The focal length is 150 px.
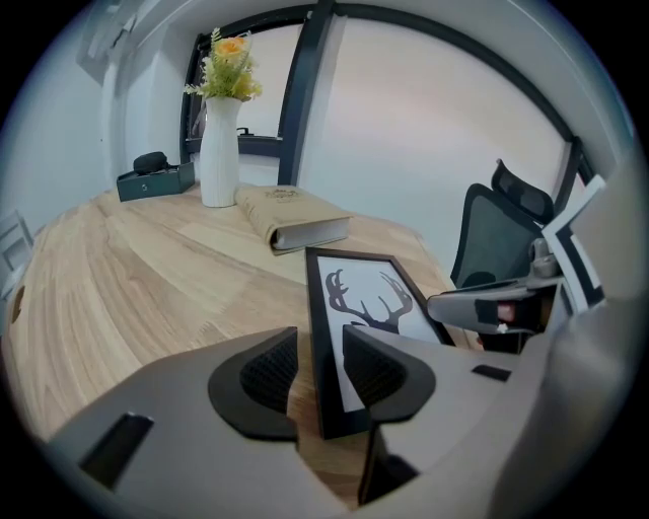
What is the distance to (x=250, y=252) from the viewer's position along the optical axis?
202 millimetres

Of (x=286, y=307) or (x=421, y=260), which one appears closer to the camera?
(x=286, y=307)

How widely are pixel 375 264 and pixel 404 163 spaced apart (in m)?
0.67

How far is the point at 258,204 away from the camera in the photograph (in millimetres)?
240

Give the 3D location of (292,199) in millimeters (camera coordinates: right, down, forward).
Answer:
(-61, -113, 287)

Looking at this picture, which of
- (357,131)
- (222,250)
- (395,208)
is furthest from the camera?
(395,208)

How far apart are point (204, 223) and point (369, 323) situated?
312mm

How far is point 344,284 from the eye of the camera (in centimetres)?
17.6

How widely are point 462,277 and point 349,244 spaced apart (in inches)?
18.31

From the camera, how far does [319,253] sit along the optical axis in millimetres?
215

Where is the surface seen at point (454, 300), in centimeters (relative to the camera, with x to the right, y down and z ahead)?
(11.2, 3.8, 10.4)

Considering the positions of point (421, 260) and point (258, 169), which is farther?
point (258, 169)

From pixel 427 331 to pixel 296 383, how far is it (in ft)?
0.46

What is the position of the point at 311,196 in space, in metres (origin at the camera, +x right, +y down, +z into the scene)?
(-0.026, -0.136, 0.329)

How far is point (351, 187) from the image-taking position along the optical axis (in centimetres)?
74.1

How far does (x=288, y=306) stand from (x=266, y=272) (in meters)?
0.06

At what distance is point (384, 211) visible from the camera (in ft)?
2.48

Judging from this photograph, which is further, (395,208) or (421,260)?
(395,208)

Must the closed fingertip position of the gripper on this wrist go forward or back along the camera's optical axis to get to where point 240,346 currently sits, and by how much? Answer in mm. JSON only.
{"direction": "back", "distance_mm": 32}

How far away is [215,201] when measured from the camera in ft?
0.96

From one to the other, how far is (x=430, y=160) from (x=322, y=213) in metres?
0.71

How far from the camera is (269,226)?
0.19 m

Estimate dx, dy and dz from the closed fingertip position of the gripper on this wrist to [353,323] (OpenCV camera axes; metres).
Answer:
(0.020, 0.010, 0.025)

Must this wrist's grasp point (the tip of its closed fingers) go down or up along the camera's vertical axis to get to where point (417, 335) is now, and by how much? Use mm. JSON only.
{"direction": "down", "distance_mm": 31}

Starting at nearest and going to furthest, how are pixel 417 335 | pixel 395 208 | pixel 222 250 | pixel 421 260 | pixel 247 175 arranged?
1. pixel 417 335
2. pixel 222 250
3. pixel 421 260
4. pixel 395 208
5. pixel 247 175

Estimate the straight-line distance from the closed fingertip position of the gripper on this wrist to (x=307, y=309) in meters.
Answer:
0.05

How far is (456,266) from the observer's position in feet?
1.39
